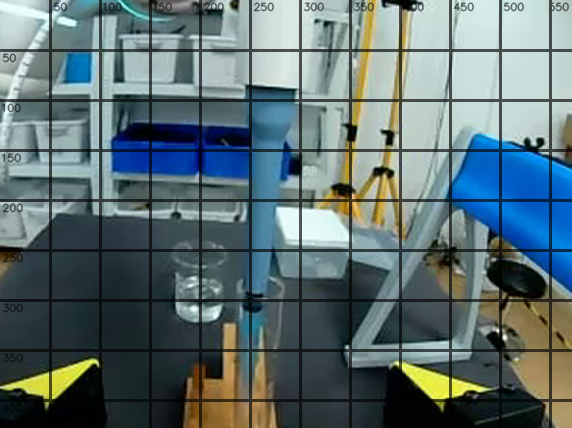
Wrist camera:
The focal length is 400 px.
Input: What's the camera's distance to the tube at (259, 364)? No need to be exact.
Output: I'd say 18 cm.
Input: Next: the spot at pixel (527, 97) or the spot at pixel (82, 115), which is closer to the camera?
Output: The spot at pixel (82, 115) is in front.
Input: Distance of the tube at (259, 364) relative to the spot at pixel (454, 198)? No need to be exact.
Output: Somewhere around 25 cm.
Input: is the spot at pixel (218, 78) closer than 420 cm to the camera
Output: Yes
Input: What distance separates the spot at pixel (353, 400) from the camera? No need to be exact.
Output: Somewhere near 37 cm.
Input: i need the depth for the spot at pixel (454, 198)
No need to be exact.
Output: Roughly 34 cm.
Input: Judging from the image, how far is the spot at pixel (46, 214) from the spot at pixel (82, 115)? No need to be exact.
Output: About 63 cm, straight-line.
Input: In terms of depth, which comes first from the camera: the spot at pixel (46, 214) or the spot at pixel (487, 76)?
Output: Going with the spot at pixel (46, 214).
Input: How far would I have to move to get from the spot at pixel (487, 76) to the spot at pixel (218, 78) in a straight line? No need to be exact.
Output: 194 cm or so.
